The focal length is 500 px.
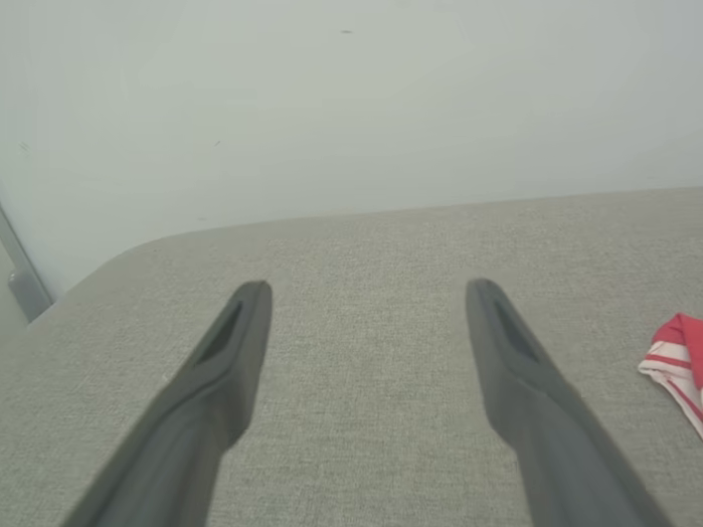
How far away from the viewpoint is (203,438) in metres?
0.078

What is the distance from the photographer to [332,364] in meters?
0.299

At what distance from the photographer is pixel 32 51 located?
68.7 cm

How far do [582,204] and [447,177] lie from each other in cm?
25.1

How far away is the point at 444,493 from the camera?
21.5 cm

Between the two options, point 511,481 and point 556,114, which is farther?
point 556,114

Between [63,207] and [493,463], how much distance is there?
819mm

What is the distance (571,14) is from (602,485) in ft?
2.037

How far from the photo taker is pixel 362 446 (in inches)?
9.60

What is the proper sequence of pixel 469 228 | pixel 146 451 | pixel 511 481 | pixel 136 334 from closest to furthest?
pixel 146 451, pixel 511 481, pixel 136 334, pixel 469 228

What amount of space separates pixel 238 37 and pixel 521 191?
422 millimetres

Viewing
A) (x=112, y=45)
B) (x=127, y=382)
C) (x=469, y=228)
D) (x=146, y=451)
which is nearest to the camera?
(x=146, y=451)

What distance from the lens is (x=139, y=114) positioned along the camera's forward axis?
2.321 ft

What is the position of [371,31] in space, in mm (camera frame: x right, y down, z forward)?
(26, -284, 594)

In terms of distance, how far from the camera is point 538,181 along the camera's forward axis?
0.646 metres

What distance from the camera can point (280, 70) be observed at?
2.098ft

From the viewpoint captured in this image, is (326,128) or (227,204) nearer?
(326,128)

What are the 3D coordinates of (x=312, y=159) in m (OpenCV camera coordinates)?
(-0.053, -0.147, 0.693)

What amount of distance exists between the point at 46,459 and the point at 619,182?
0.669m

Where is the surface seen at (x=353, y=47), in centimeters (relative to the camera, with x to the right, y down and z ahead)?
(0.4, -26.9, 60.6)

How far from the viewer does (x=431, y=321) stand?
31.6cm
